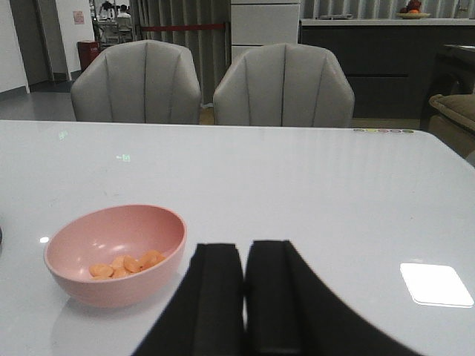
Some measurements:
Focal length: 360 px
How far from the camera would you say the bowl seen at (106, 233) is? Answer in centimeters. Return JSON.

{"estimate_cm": 40.6}

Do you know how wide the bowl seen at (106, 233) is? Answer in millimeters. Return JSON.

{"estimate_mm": 128}

